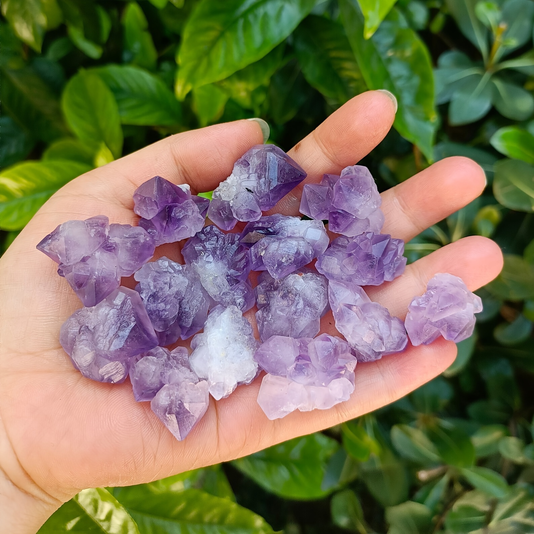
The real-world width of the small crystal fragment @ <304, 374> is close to 23 mm.
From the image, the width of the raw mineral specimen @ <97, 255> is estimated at 28 mm.
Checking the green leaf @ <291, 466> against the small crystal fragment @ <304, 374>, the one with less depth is the small crystal fragment.
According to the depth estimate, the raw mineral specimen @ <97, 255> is 240 mm from the camera.
